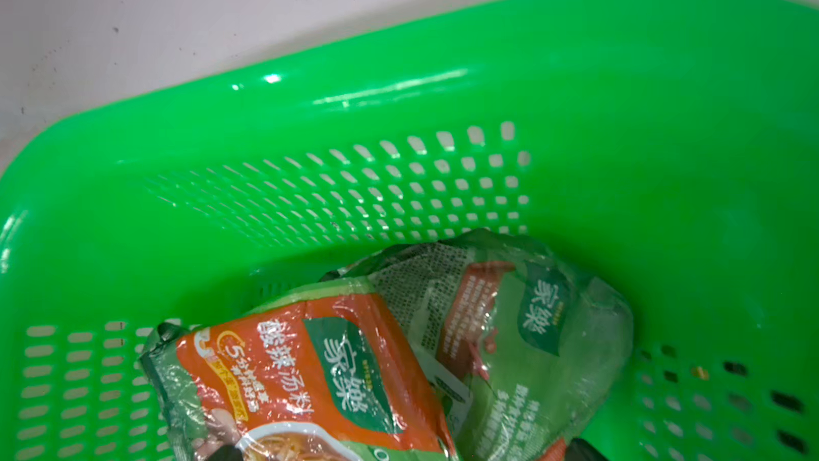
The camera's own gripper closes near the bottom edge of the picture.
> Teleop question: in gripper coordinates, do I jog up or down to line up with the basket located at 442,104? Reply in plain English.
In the tool frame, the vertical direction toward the basket located at 442,104 is up.
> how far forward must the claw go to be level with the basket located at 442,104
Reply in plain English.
The along-axis distance from the fingertips to the basket located at 442,104 works out to 1.9 cm.
